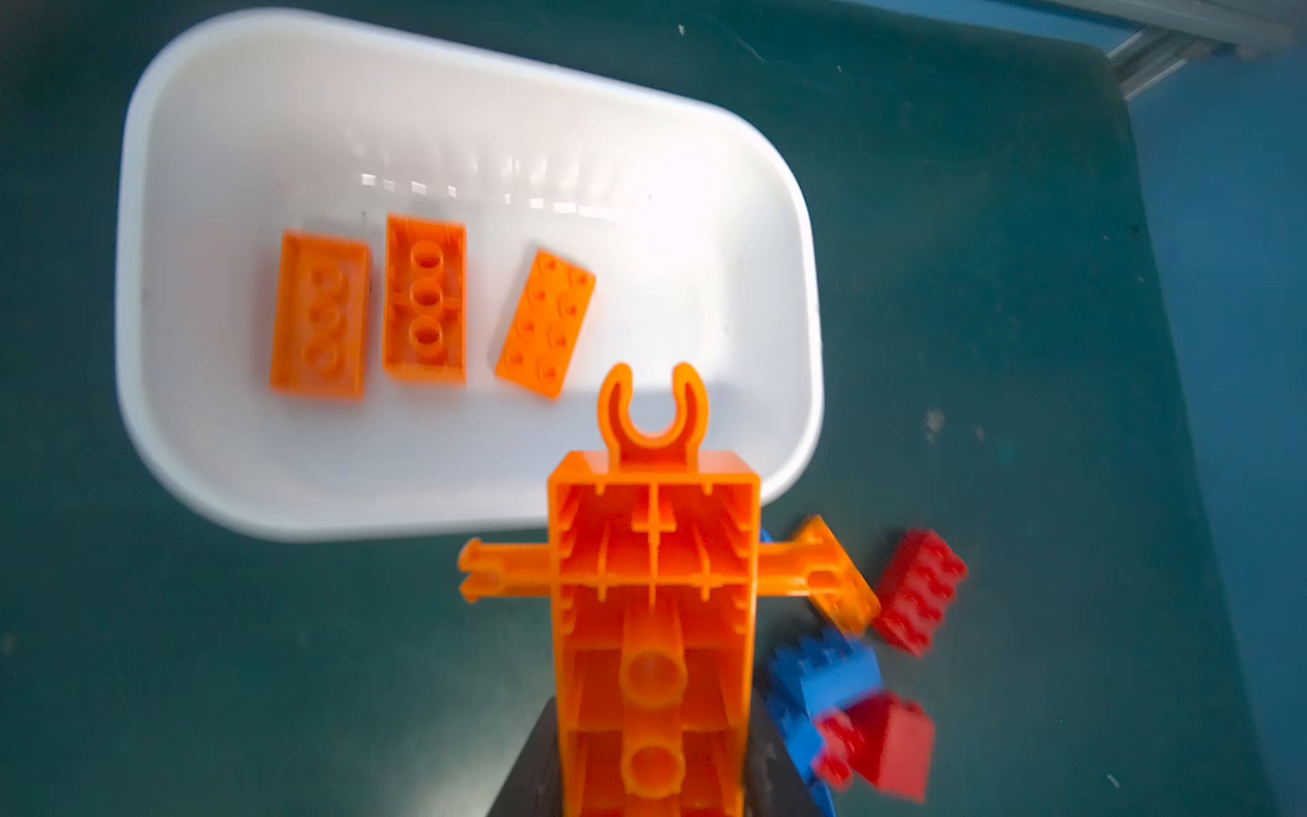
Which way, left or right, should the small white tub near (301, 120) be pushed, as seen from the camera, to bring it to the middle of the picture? right
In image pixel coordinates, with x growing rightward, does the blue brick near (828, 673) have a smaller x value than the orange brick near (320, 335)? no
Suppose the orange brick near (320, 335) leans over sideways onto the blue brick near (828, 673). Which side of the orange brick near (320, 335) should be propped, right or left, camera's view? right
